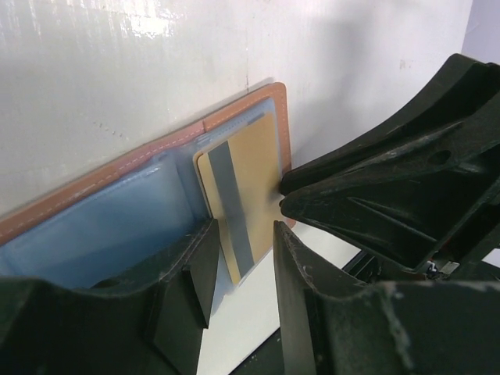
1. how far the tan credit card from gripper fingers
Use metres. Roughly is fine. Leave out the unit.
0.03
